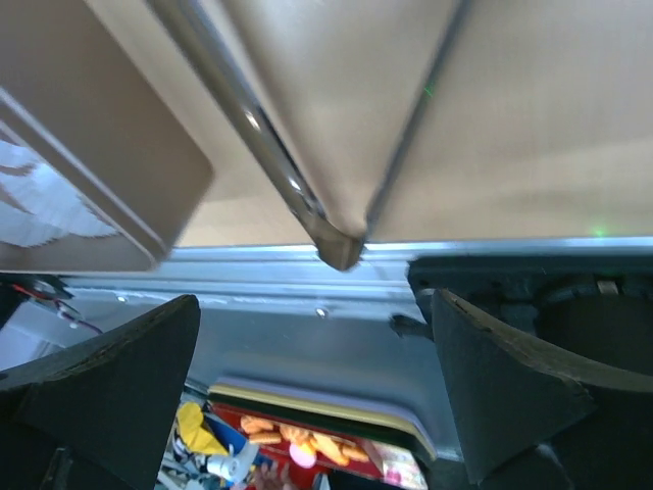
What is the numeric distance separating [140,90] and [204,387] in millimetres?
638

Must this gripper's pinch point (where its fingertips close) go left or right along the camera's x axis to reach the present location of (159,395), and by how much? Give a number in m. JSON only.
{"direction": "left", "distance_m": 0.043}

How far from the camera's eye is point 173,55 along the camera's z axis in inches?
6.29

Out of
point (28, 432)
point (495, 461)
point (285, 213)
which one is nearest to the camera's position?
point (28, 432)

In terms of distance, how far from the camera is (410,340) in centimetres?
32.1

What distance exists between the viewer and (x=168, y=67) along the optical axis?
0.544 feet

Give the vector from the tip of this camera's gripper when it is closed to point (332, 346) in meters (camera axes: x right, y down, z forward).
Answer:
(0.009, 0.073, 0.229)

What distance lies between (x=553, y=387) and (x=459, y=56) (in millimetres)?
107

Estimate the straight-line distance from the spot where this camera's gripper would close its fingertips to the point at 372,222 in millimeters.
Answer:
78

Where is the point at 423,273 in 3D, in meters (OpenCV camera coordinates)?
(0.057, 0.015, 0.240)

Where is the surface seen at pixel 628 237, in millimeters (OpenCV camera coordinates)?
(139, -5, 184)

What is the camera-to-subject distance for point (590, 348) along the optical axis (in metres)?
0.172

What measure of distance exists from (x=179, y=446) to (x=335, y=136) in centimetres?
203.8

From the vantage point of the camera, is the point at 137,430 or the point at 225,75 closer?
the point at 137,430

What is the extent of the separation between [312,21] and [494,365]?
120 mm

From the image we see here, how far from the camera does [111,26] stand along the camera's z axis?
156 mm

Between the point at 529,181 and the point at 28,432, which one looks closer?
the point at 28,432

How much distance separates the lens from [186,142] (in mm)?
197

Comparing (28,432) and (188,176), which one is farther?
(188,176)

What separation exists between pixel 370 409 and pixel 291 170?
0.372m

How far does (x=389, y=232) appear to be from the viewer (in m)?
0.220

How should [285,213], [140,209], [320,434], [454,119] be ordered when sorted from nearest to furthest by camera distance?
[454,119] → [140,209] → [285,213] → [320,434]

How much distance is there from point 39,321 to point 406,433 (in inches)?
22.74

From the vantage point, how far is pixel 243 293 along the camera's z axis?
1.108 feet

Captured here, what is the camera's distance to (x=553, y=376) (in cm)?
7.0

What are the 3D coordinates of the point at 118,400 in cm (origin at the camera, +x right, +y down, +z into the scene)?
(-4.8, 3.5, 9.2)

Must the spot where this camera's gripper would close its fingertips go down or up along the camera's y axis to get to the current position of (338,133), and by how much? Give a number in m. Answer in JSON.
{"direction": "up", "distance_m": 0.068}
